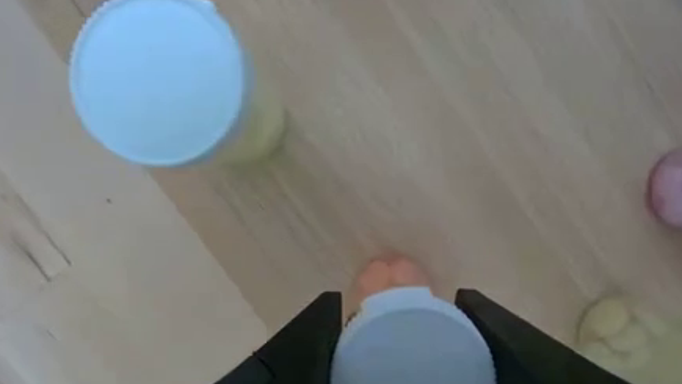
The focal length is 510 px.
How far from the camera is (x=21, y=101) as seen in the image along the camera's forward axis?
0.187 m

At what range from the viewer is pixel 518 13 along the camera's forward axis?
0.137 metres

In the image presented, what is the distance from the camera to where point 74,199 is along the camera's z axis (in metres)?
0.187

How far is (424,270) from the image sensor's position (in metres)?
0.140

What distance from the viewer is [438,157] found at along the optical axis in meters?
0.139

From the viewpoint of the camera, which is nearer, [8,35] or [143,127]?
[143,127]

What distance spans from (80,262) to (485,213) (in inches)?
5.75

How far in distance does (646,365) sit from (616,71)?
77 mm

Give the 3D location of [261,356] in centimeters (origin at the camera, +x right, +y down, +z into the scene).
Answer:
(-1.2, 2.4, 7.4)

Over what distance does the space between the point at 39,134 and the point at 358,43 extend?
12.5 centimetres

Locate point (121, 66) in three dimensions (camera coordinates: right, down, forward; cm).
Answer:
(-3.3, -1.9, 7.8)

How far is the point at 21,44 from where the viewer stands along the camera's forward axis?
18.6cm

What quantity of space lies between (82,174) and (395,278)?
123mm

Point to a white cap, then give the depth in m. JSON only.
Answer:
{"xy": [413, 373], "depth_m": 0.078}

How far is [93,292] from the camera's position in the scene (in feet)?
0.618

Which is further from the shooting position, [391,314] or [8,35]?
[8,35]

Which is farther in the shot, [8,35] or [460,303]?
[8,35]

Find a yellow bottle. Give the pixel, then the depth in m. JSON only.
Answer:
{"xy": [162, 76], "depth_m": 0.078}

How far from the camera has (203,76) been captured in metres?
0.078
